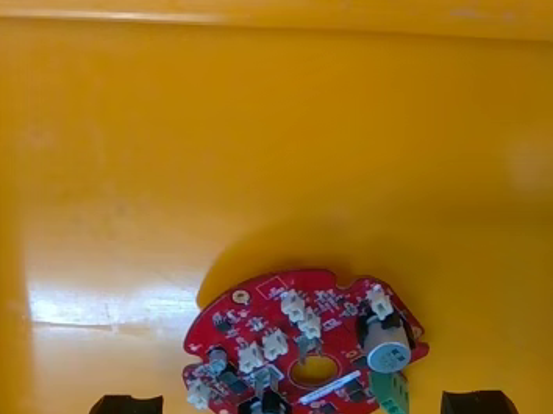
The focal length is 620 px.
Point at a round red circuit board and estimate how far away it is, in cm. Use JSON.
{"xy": [302, 352], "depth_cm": 23.2}
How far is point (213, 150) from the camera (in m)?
0.216
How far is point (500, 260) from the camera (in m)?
0.232
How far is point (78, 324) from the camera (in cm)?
24.5
